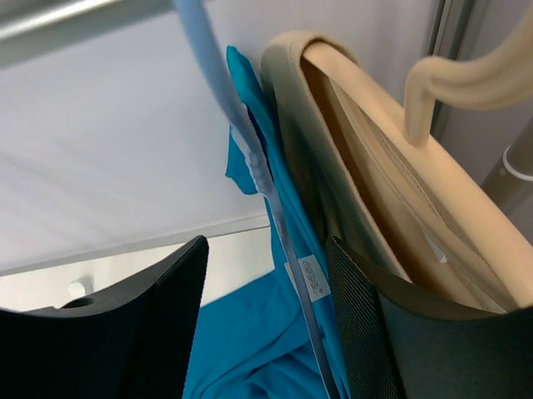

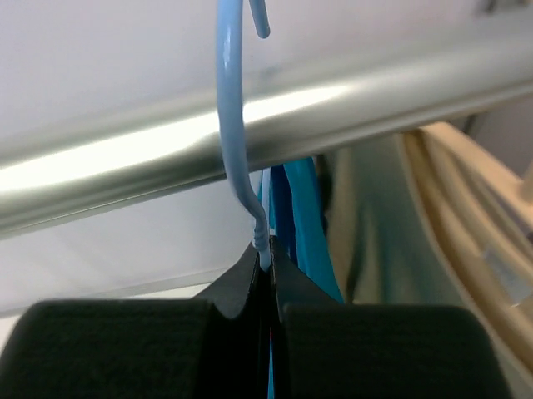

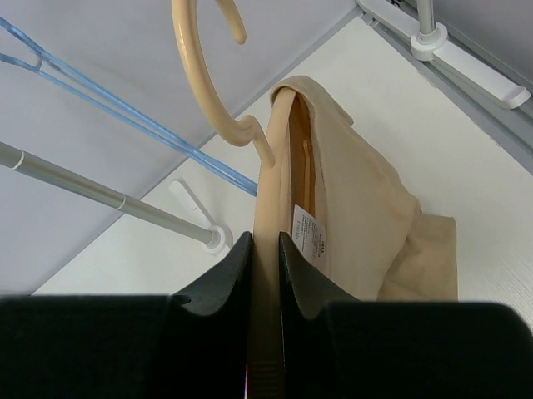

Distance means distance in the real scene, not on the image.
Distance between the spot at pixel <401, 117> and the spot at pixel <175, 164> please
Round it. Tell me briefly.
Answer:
It comes to 20 in.
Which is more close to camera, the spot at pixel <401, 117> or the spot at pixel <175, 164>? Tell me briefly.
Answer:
The spot at pixel <401, 117> is closer to the camera.
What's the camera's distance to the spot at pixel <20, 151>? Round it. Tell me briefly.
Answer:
Somewhere near 12 in.
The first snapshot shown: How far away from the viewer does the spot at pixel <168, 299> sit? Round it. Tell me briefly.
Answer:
Its depth is about 4 in.
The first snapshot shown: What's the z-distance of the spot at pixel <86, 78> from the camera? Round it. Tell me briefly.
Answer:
I'd say 12 in.
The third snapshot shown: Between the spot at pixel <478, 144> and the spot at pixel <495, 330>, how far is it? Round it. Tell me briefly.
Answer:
My estimate is 21 in.
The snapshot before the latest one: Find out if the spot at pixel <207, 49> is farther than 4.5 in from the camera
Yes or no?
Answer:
yes
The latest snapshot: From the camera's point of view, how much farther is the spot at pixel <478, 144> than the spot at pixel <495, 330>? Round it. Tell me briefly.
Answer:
The spot at pixel <478, 144> sits 17 in further back.
